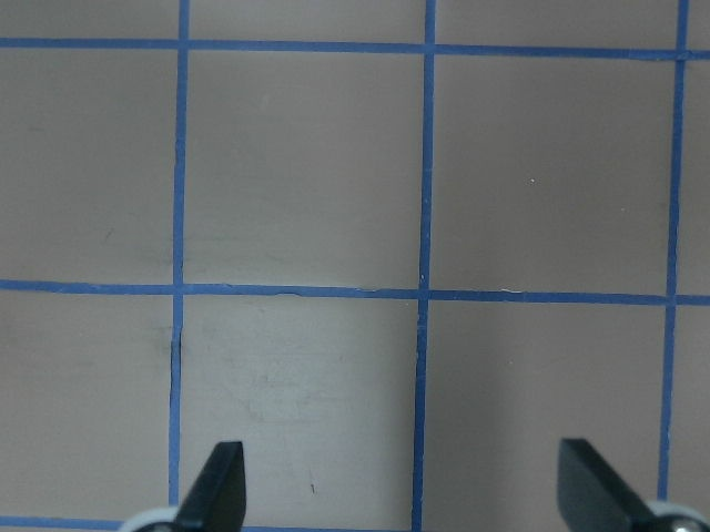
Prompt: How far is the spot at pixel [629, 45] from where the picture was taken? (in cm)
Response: 49.6 centimeters

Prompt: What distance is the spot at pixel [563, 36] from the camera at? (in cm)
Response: 49.7 centimeters

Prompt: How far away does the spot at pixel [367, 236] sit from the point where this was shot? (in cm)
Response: 50.1 centimeters

